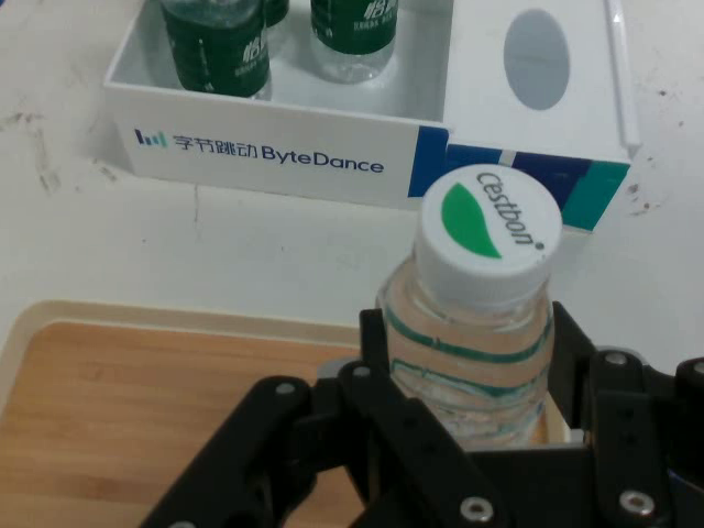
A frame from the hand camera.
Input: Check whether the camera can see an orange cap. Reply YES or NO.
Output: NO
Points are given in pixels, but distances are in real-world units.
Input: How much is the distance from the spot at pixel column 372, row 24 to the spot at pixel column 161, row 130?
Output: 0.156 meters
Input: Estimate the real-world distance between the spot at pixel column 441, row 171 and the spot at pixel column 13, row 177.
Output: 0.274 meters
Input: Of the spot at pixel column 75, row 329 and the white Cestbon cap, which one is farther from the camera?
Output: the spot at pixel column 75, row 329
